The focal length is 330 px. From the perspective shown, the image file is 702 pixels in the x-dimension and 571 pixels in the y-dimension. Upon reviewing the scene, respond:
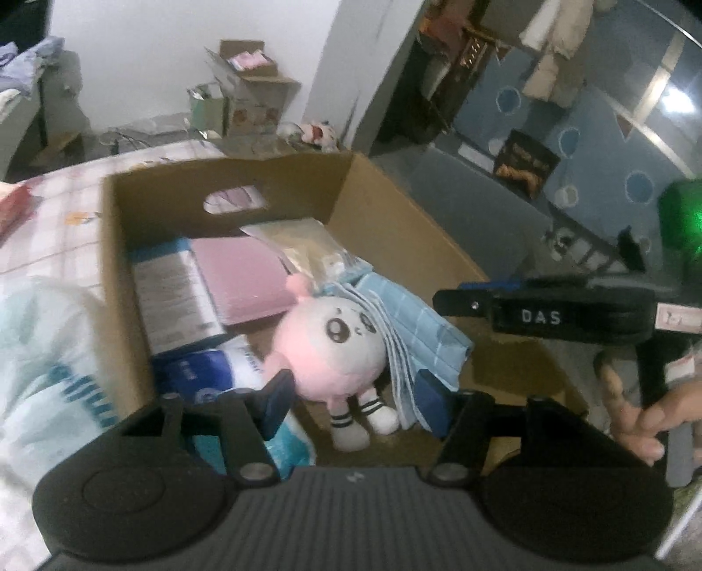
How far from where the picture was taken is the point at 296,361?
0.226 m

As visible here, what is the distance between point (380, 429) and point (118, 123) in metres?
1.953

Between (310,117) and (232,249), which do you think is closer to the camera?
(232,249)

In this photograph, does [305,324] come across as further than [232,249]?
No

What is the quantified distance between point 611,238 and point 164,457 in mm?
2298

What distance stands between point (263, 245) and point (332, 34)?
1362 mm

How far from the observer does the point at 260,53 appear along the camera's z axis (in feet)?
4.328

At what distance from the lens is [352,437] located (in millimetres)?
236

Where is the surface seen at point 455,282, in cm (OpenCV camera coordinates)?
(9.7, -1.7, 30.8)

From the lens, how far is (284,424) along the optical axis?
0.206m

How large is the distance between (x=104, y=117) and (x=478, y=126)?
241.4cm

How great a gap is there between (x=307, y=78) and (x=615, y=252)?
2050 mm

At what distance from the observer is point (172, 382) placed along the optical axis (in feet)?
0.646

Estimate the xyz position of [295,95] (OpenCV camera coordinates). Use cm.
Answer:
(-29.8, -102.0, 139.6)

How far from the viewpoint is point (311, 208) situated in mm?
395

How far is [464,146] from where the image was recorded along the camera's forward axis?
1.239 m

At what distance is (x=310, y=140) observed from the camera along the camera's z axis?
4.670ft

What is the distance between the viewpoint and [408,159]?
1.924m

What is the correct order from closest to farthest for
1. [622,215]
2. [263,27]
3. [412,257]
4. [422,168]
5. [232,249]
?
[232,249] < [412,257] < [422,168] < [263,27] < [622,215]

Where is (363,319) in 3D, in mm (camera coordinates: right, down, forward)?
(6, 15, 246)

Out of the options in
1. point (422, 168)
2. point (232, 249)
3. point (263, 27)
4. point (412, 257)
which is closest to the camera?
point (232, 249)

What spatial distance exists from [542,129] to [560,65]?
64.2cm
